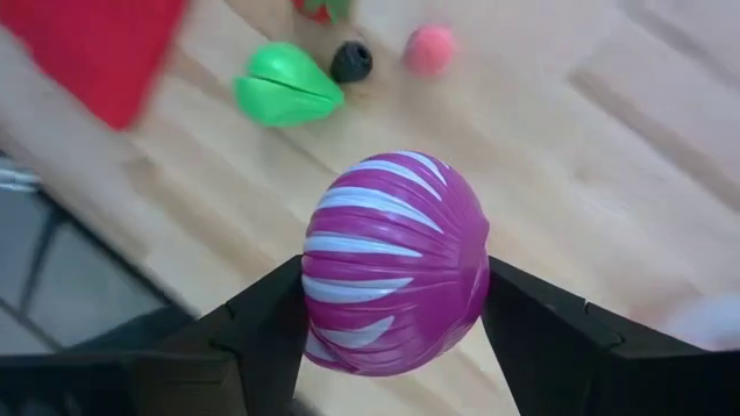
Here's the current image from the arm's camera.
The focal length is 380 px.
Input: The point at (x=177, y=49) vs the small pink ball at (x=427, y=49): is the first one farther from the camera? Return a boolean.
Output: true
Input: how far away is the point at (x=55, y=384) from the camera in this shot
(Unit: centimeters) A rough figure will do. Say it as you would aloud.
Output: three centimetres
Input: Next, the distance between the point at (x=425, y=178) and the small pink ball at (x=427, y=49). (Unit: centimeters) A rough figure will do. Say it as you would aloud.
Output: thirteen centimetres
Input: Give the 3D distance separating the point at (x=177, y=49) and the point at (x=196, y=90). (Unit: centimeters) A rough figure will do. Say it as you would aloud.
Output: three centimetres
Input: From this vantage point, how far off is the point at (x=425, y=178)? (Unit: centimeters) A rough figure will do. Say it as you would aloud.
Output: ten centimetres
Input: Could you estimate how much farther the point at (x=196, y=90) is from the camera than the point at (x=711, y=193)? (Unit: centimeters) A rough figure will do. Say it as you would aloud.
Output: six centimetres
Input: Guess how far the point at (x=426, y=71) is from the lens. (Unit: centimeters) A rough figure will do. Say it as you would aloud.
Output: twenty-one centimetres
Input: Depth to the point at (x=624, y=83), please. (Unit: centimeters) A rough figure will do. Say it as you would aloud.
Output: twenty centimetres
